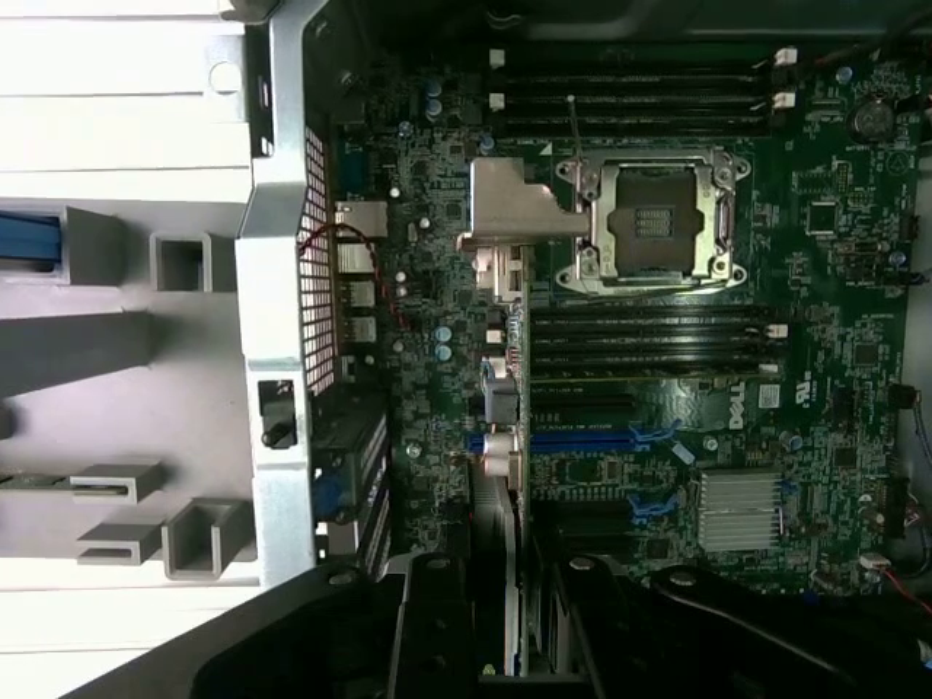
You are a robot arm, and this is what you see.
**Which way does the empty processor socket need to move relative to the camera to reach the gpu, farther or closer?**
closer

**The motherboard at pixel <830, 235> stays put; if you carried the gpu there, would you move it right or left across the image?**
right

**Taking the gpu as the reference point, is the empty processor socket to the right or to the left in the picture?**
right

**Can you confirm whether the finned heatsink is wider than 30 mm?**
Yes.

**To bring the empty processor socket over to the finned heatsink, does the robot need to move it down or up in the image?**
down

**Answer farther or closer: relative to the camera, which way must the gpu move to reach the finned heatsink?**
farther

